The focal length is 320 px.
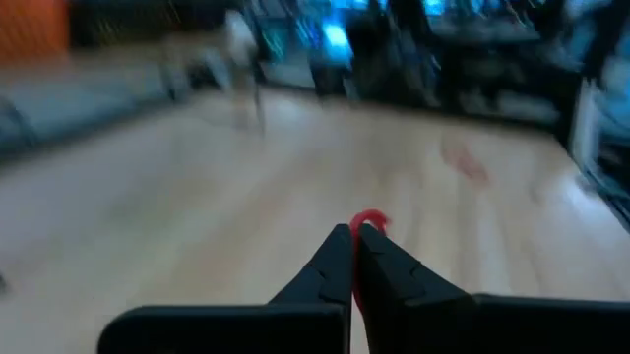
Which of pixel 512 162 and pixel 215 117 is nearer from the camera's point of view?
pixel 512 162

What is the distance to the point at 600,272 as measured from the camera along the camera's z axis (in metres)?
0.298

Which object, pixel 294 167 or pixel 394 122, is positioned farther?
pixel 394 122

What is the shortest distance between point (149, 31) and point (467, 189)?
16.21 inches

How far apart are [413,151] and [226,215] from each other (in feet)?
1.007

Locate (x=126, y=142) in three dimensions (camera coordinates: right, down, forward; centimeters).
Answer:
(-27.7, -5.5, 45.8)

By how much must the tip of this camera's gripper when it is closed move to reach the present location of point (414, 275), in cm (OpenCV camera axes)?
(1.1, 0.2, -4.1)

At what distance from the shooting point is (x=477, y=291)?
0.271 meters

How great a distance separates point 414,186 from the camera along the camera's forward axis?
409mm

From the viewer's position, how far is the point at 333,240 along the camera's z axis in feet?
0.299

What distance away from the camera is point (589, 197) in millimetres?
420

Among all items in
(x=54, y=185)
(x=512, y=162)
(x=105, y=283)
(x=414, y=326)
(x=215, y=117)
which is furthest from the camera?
(x=215, y=117)

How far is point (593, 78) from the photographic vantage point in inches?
22.81

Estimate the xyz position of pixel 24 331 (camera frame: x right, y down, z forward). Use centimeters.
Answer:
(-20.3, 10.5, 21.9)

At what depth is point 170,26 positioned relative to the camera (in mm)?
381

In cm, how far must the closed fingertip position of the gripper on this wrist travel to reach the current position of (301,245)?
20.3

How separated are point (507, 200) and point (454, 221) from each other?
0.103 m

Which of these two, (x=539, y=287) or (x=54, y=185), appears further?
(x=54, y=185)

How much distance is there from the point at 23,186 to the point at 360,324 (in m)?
0.396

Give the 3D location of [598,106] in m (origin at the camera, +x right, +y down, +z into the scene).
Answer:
(0.542, -0.142, 0.609)

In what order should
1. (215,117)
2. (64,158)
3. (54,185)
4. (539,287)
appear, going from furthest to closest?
(215,117), (64,158), (54,185), (539,287)

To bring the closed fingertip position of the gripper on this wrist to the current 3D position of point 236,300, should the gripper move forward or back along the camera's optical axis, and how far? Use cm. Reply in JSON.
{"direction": "forward", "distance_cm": 14.1}

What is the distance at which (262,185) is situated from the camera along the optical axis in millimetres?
387

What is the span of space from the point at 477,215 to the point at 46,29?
1.434ft

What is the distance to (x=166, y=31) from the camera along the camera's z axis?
0.368 meters

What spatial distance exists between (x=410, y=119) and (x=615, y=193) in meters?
0.328

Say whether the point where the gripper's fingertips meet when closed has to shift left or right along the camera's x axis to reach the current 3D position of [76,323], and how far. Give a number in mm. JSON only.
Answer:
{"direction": "left", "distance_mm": 183}
